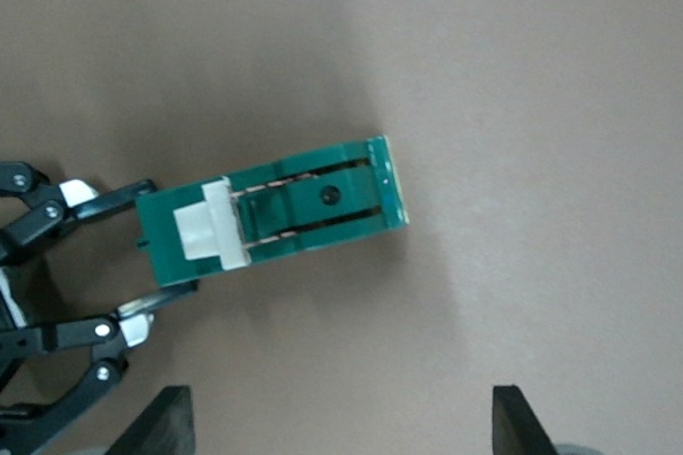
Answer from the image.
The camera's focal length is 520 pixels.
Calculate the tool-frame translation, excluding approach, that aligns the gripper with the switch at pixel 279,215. Left 3.2 centimetres, up 5.1 centimetres
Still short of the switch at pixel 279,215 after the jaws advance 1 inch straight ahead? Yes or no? Yes
